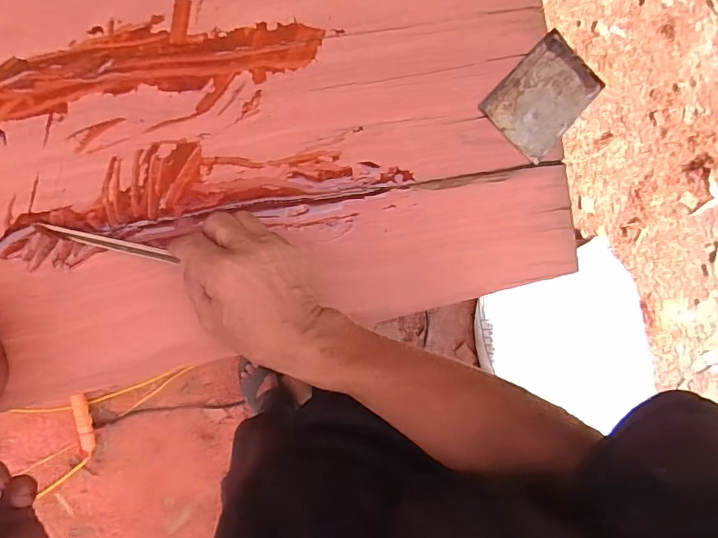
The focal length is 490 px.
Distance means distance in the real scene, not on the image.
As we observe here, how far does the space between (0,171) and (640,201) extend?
5.675 ft

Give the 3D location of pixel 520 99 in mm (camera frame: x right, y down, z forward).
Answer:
(152, -162, 479)

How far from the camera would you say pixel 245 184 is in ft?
1.372

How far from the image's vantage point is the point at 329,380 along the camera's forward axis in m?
0.340

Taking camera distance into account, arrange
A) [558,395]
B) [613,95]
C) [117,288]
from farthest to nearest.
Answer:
[558,395] → [613,95] → [117,288]

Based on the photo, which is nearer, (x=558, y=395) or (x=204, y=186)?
(x=204, y=186)

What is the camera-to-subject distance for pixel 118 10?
405 mm

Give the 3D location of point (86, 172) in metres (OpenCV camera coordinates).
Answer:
(-0.227, -0.080, 0.391)

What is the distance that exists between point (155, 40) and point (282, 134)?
13.2cm

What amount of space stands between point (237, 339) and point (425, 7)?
0.352 metres

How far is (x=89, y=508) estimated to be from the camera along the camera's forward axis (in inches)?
48.24

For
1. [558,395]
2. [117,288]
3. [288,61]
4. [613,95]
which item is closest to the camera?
[117,288]

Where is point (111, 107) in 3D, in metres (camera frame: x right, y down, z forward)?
(-0.210, -0.136, 0.400)

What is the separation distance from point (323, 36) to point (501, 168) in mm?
205

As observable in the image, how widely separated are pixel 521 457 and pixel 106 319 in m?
0.333

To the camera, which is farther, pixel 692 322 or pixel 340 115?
pixel 692 322

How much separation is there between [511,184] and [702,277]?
1.603 metres

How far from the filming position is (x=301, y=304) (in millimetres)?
348

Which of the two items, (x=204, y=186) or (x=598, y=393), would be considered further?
(x=598, y=393)

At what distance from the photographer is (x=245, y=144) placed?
42.0cm

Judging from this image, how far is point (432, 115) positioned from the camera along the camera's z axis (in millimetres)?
462

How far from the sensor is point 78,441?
4.005 feet

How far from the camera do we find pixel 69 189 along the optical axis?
0.388 metres
